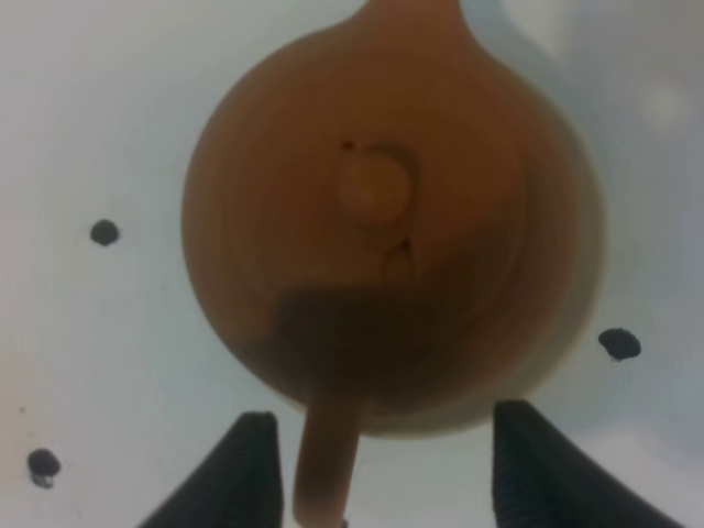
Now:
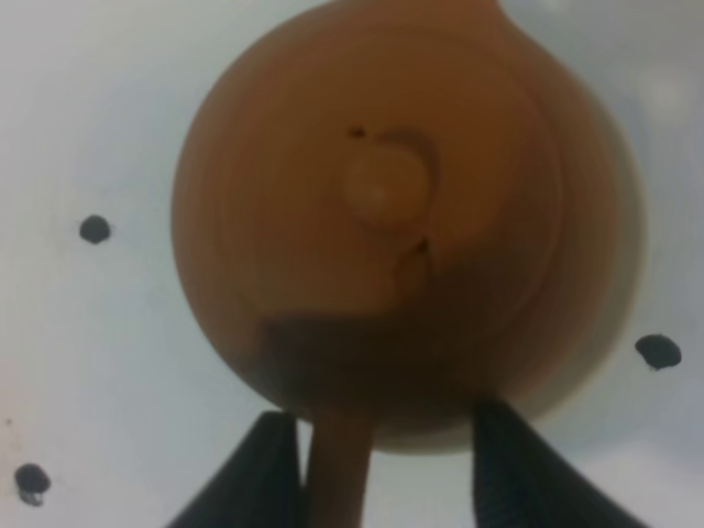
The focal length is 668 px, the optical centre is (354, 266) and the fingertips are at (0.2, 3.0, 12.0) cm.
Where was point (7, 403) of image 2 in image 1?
[16, 392]
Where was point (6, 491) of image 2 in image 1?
[19, 474]
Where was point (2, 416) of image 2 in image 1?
[15, 404]
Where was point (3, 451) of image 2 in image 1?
[17, 437]
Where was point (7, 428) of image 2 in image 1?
[20, 415]
